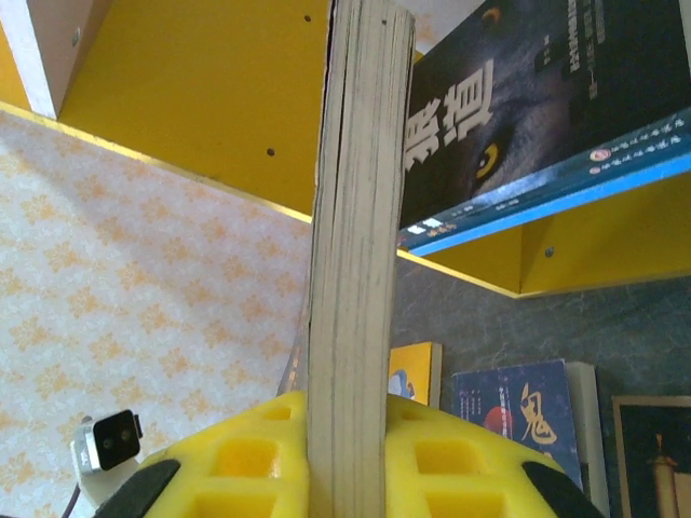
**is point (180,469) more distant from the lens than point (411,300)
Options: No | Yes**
No

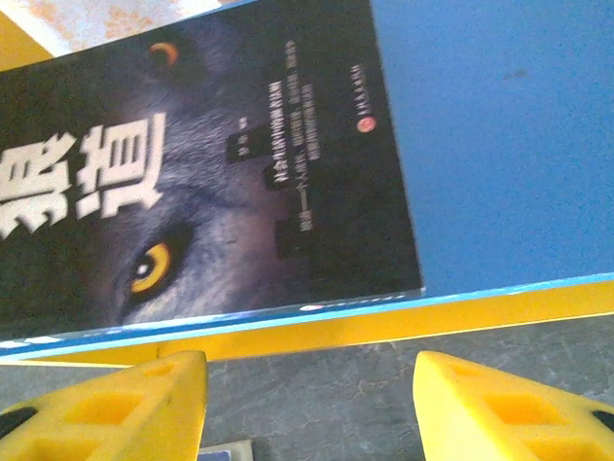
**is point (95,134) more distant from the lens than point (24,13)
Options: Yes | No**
No

